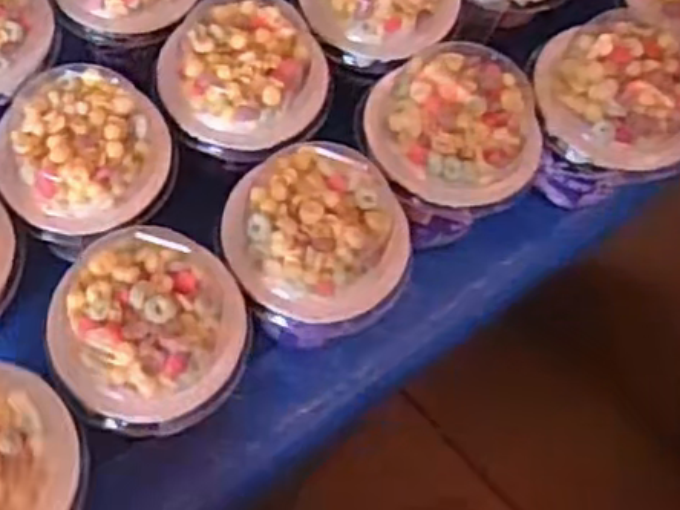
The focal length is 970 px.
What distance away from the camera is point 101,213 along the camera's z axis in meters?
0.361

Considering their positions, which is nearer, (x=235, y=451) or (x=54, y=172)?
(x=54, y=172)

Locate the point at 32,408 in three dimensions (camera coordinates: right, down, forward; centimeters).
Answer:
(-9.9, 4.9, 31.1)

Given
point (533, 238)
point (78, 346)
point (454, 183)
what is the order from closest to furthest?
point (78, 346) < point (454, 183) < point (533, 238)

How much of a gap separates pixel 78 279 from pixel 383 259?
0.109 meters

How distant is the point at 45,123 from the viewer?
0.352 metres

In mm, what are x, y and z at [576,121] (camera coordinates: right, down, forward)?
(93, -54, 403)

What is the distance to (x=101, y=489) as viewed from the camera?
375 millimetres

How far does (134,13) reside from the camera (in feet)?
1.320

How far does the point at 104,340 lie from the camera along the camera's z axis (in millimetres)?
322

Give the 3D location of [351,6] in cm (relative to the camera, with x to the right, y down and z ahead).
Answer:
(0.5, -10.3, 40.0)

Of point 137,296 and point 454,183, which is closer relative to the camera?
point 137,296

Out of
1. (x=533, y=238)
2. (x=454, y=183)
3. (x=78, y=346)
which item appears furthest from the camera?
(x=533, y=238)

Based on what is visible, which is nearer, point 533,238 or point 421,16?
point 421,16

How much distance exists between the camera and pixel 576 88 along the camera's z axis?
1.321ft

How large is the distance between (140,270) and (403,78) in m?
0.129

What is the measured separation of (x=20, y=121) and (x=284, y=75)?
0.103m

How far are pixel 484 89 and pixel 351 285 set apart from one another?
0.097 meters

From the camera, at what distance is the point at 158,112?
373mm

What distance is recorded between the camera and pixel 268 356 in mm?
404

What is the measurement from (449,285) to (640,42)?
127mm

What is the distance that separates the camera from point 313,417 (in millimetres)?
406

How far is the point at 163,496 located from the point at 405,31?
8.30 inches
